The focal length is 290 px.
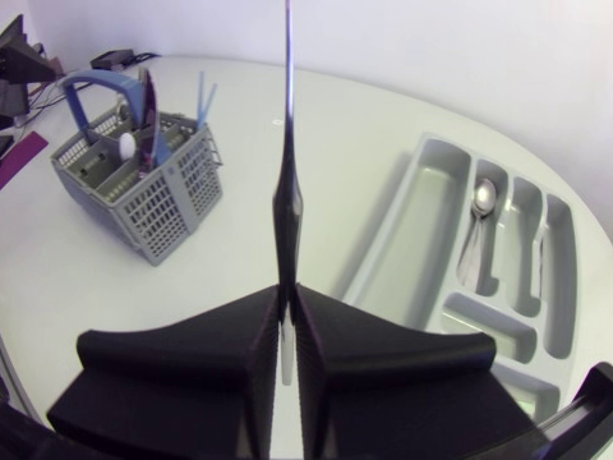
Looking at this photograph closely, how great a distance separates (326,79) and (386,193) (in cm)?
40.3

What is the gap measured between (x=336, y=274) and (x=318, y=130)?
28.5 cm

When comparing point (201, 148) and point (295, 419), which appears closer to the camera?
point (295, 419)

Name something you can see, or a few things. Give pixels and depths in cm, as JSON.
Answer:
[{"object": "spoon", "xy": [482, 197], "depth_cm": 36.8}]

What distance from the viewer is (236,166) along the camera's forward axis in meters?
0.44

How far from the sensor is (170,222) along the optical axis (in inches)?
12.39

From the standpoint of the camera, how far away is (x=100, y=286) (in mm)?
301

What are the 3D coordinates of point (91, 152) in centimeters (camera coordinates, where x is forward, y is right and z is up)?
(30.9, -29.6, 10.4)

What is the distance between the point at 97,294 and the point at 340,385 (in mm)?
375

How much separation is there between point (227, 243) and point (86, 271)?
8.36 inches

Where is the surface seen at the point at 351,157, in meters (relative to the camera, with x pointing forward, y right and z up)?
(0.451, 0.073, 0.115)

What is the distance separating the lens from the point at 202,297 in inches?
11.92

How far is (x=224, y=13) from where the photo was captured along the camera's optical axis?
0.65 meters

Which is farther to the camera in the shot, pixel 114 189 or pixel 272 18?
pixel 272 18

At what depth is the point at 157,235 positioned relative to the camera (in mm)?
304

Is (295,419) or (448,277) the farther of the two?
(448,277)

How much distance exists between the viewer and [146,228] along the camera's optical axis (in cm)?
27.9

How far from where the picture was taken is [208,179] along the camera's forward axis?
0.35 metres
